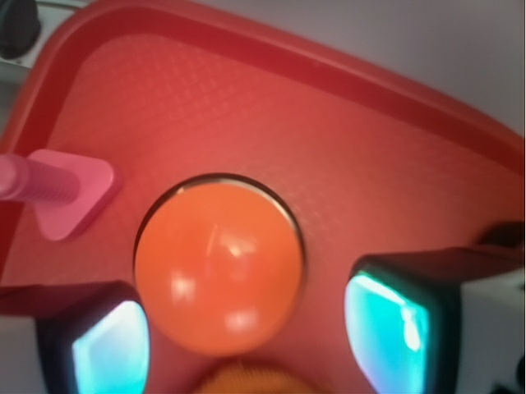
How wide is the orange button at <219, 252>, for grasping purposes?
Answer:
Around 7.0 cm, I'd say.
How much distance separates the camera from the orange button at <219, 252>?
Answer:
11.1 cm.
